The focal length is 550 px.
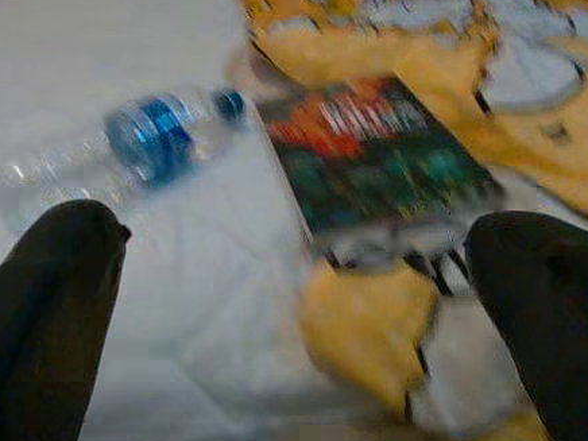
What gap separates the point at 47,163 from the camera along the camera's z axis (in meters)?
0.418

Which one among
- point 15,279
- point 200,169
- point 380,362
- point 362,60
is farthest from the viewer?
point 362,60

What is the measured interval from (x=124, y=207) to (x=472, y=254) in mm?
312

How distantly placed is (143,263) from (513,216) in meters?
0.284

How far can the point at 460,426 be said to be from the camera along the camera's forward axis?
13.01 inches

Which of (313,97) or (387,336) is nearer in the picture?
(387,336)

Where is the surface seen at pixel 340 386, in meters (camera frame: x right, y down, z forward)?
(0.027, 0.097, 0.330)

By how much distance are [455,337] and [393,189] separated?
4.18 inches

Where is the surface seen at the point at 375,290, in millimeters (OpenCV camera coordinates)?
(48, 41, 334)

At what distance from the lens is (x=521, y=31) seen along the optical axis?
69.3cm

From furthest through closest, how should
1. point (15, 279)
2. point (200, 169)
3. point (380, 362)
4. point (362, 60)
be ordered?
point (362, 60), point (200, 169), point (380, 362), point (15, 279)

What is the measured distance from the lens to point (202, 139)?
0.449m

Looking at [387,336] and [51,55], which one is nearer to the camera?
[387,336]

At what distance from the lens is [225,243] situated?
36.1cm

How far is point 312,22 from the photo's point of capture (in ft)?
2.122

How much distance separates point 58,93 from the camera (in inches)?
21.09

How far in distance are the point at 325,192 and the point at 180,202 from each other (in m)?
0.103

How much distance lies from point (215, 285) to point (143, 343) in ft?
0.179

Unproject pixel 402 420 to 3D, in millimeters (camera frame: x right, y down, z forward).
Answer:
(62, 114, 328)

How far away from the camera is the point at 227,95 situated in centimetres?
45.7

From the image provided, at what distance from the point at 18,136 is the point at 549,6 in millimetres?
729

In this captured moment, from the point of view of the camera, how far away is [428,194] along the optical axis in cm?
37.6

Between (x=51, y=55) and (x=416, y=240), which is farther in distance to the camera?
(x=51, y=55)
